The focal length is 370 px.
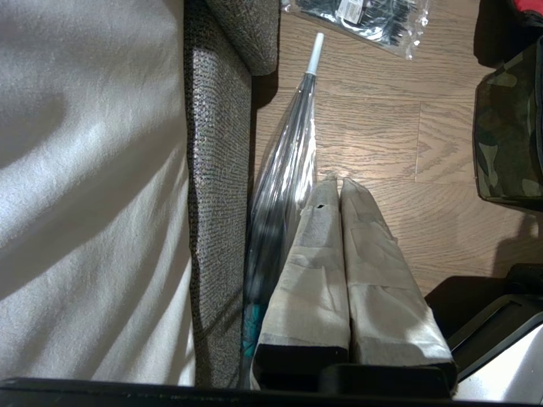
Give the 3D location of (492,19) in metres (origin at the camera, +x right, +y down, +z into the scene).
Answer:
(0.352, -0.294, 0.561)

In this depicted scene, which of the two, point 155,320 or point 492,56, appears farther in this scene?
point 492,56

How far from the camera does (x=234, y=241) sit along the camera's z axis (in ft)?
1.409

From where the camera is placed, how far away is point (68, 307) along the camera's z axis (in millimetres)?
153

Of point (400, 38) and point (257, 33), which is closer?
point (257, 33)

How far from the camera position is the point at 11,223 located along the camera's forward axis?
125 mm

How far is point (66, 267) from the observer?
0.502ft

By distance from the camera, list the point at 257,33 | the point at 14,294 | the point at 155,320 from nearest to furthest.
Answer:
the point at 14,294 → the point at 155,320 → the point at 257,33

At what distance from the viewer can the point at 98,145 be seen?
0.165 metres

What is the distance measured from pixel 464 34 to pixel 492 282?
16.25 inches

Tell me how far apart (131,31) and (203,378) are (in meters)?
0.282

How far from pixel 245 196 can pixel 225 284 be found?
132mm

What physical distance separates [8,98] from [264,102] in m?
0.512

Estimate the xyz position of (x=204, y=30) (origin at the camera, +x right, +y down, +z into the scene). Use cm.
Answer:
(-5.4, -13.9, 30.3)

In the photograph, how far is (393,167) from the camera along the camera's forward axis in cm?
59.5

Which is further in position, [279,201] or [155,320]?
[279,201]

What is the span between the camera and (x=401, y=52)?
586 mm

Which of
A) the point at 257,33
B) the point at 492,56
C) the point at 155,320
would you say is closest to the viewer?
the point at 155,320

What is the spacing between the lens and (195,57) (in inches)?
11.82

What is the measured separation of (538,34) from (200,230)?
49.2 centimetres

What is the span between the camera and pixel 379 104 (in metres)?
0.594

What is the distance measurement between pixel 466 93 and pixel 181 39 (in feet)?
1.634

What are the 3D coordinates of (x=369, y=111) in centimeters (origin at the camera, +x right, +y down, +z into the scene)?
(16.1, -15.1, 59.6)
